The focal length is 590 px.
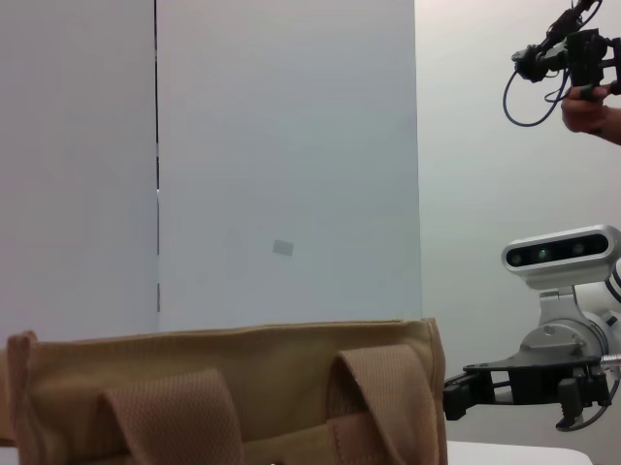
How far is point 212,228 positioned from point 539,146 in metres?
1.12

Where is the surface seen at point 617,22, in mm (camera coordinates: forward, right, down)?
(1666, 877, -596)

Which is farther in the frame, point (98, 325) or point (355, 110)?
point (355, 110)

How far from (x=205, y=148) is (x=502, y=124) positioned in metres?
1.06

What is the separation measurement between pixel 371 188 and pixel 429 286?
0.89 metres

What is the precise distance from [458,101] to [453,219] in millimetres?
343

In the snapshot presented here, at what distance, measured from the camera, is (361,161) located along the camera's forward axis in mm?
901

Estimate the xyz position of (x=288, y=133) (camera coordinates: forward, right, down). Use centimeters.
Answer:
(92.4, -2.4, -16.0)

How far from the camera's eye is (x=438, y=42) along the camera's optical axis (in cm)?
174.2

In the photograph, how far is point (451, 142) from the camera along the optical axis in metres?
1.72

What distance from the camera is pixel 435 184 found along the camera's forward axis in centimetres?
172.8

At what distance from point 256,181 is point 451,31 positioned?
3.546 ft

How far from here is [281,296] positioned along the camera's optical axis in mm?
904

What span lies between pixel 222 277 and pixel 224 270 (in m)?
0.01

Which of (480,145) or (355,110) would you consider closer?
(355,110)

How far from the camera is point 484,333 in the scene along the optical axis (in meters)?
1.68

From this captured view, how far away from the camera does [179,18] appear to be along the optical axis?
973 millimetres

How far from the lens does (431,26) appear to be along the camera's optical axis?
175.1 centimetres

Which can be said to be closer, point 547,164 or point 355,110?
point 355,110

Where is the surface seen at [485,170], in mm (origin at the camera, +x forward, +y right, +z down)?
(1699, 519, -184)

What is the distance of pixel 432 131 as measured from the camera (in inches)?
68.22

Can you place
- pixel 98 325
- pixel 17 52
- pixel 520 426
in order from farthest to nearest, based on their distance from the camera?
1. pixel 520 426
2. pixel 98 325
3. pixel 17 52

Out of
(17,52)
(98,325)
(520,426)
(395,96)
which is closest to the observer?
(17,52)
